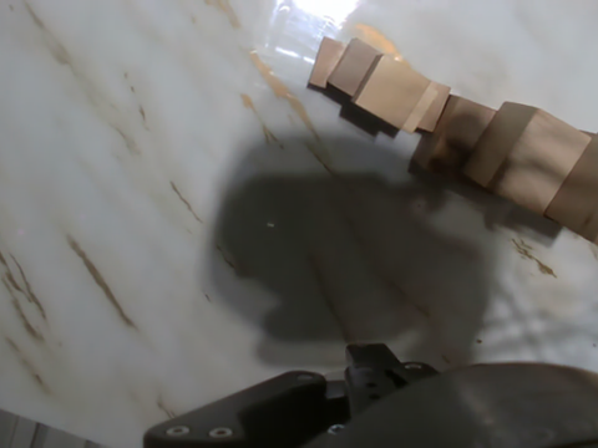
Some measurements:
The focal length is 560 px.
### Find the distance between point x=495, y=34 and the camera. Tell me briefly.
Seen from the camera, point x=495, y=34 lies at a depth of 385 mm.

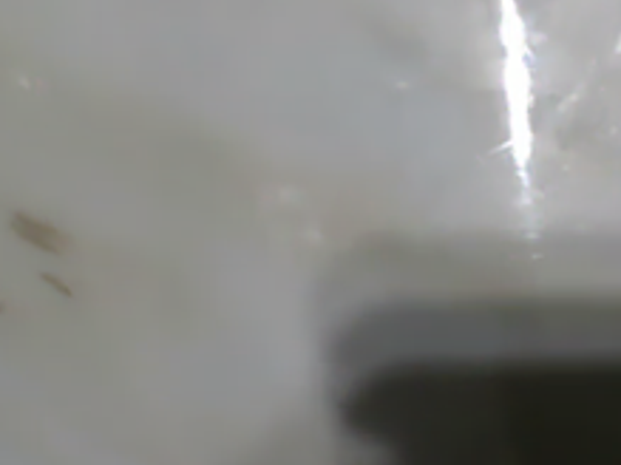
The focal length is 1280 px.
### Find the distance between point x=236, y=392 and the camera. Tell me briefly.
Seen from the camera, point x=236, y=392 lies at a depth of 245 mm.

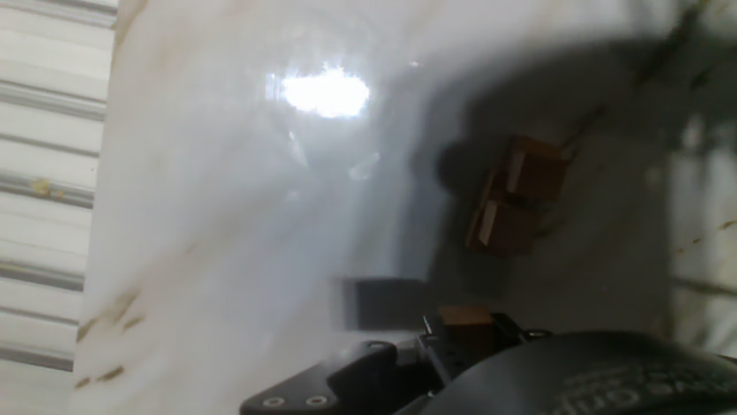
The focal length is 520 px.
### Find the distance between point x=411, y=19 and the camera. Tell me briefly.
Seen from the camera, point x=411, y=19 lies at a depth of 256 mm.

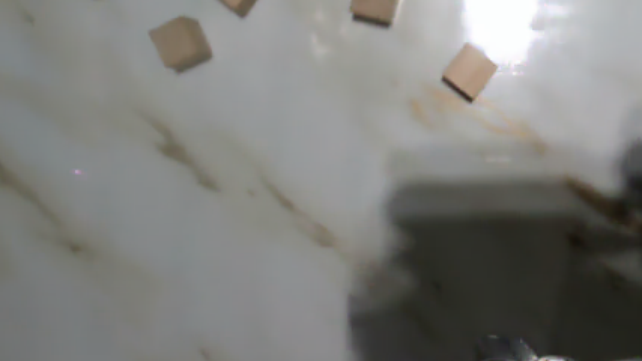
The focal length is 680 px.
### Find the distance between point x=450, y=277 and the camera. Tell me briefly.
Seen from the camera, point x=450, y=277 lies at a depth of 356 mm.

